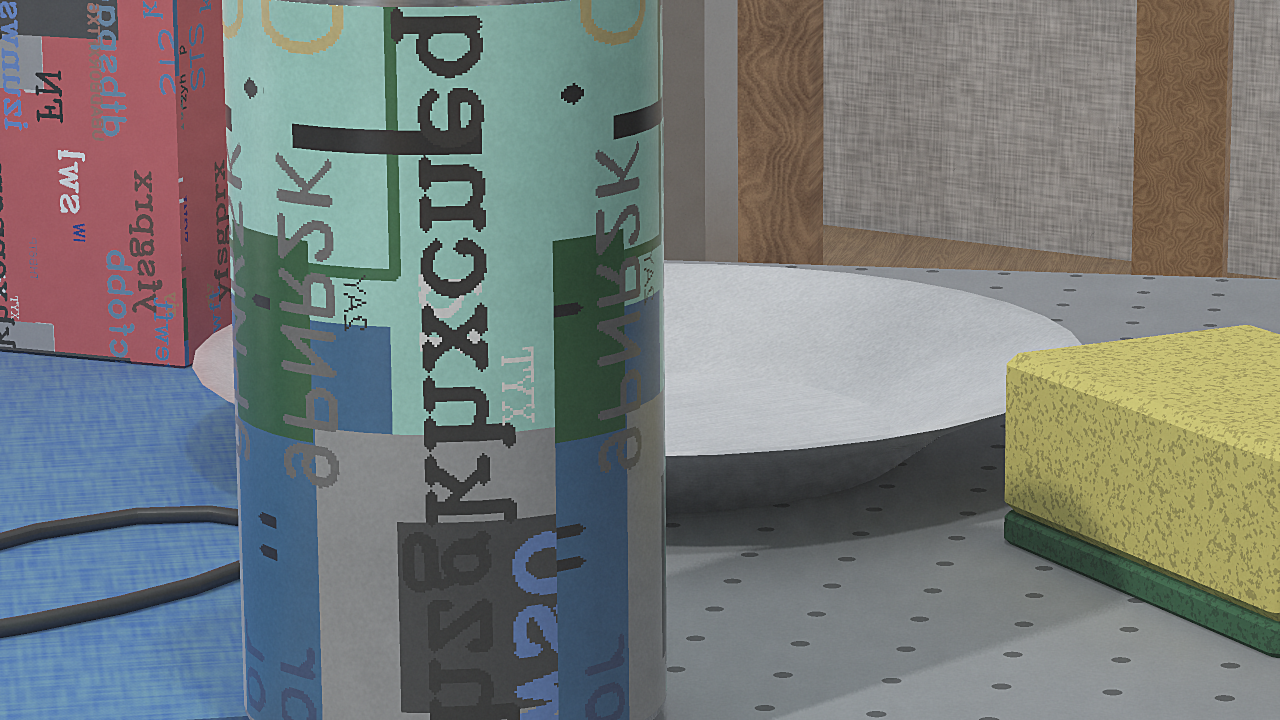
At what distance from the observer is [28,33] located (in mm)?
845

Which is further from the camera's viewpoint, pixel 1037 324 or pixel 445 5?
pixel 1037 324

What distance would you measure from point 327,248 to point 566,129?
0.127ft

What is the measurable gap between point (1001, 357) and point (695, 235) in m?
2.61

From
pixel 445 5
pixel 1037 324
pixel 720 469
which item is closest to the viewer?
pixel 445 5

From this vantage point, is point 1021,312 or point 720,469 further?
point 1021,312

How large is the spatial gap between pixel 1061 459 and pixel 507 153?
0.560 ft

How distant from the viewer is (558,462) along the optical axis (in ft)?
1.84

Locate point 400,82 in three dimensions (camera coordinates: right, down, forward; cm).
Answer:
(-3.4, -4.0, 54.4)

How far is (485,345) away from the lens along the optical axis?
21.75 inches

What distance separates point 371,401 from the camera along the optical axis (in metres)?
0.56

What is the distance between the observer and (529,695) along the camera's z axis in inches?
22.28

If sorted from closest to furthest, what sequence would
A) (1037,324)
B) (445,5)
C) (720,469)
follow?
(445,5), (720,469), (1037,324)

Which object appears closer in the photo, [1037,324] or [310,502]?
[310,502]

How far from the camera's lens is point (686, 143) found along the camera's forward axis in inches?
132.94

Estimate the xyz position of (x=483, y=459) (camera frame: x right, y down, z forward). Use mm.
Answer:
(-23, 15, 556)

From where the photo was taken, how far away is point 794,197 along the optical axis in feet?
13.22

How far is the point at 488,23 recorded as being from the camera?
0.54 m

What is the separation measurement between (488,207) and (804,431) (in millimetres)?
230

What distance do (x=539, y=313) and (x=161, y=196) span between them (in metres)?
0.30

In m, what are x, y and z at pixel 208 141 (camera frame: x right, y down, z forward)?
(-0.096, -0.049, 0.848)

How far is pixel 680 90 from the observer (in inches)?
132.57

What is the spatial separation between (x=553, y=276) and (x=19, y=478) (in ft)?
0.75
